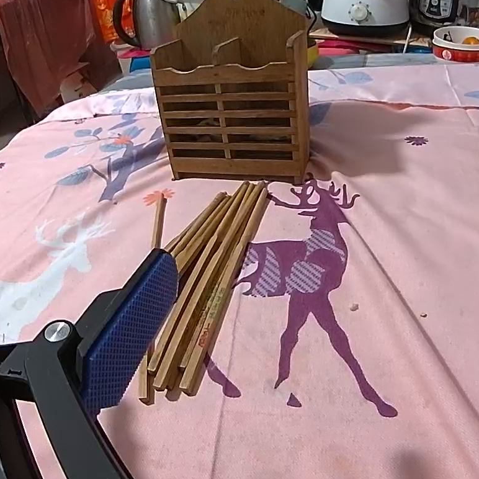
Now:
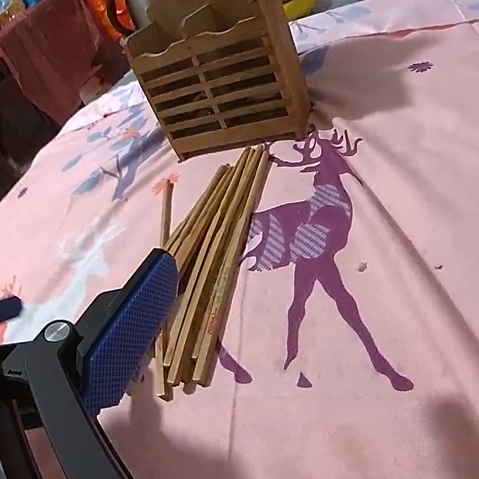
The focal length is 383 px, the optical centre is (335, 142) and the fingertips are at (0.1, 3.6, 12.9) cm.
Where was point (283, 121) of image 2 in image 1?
[286, 165]
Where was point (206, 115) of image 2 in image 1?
[213, 142]
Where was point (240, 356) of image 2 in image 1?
[230, 371]
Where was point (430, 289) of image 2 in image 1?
[417, 333]
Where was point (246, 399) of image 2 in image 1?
[235, 412]
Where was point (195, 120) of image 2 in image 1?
[201, 143]
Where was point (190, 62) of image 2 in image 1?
[212, 89]
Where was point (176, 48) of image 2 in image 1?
[203, 71]
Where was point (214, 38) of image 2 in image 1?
[242, 72]
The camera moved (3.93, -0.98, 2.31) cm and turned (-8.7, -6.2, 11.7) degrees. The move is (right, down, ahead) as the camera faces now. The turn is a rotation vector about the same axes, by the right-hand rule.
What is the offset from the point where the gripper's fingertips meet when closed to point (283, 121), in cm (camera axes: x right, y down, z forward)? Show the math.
Same point in image 1: (286, 165)
Lens distortion: small
With the camera's turn undone = (286, 165) rotated by (8.7, 6.2, -11.7) degrees = (327, 112)
Shift in x = 327 - 283 = 44 px
Pixels from centre = 327 - 335 = -8 px
Depth = (focal length * move right - pixels from centre * move ahead) / shift = (383 * 3.93 - (-8) * 2.31) / 44 = (1505.19 - (-18.48)) / 44 = 1523.67 / 44 = 34.6 cm
Right of the camera = (x - centre x) * depth / focal length = (283 - 335) * 34.6 / 383 = -4.7 cm
Down from the camera = (y - centre y) * depth / focal length = (121 - 142) * 34.6 / 383 = -1.9 cm
Offset = (right, down, depth) - fingertips = (-4.7, -1.9, 34.6) - (0.1, 3.6, 12.9) = (-4.8, -5.5, 21.7) cm
Would closing now pinch that exact spot? no
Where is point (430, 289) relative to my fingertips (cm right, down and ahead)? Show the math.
Same point in image 1: (417, 333)
Lens distortion: too large to triangulate
Estimated depth ≈ 18.9 cm
Right of the camera ≈ 5.1 cm
Down from the camera ≈ 7.9 cm
Offset = (right, down, depth) - fingertips = (5.1, 7.9, 18.9) - (0.1, 3.6, 12.9) = (5.0, 4.3, 6.0) cm
Would closing now pinch that exact spot? no
